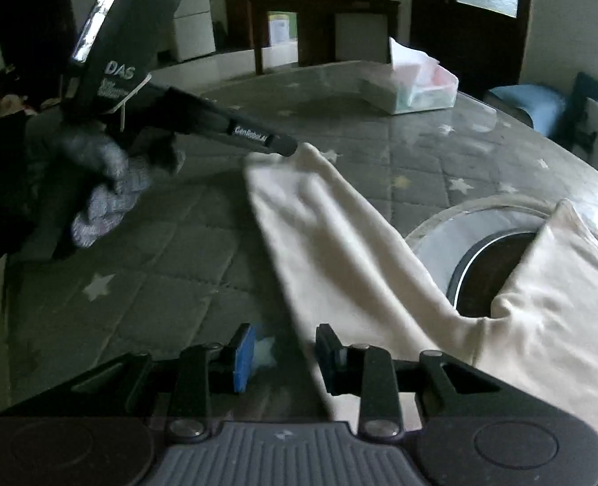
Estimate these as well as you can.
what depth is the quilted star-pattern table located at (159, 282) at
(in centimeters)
21.6 centimeters
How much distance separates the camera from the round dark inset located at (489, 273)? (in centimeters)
22.2 centimeters
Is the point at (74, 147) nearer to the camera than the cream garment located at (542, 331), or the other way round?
the point at (74, 147)
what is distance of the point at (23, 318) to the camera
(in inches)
7.4 inches
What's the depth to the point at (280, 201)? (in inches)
10.5 inches
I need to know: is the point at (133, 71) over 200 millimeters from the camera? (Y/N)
N
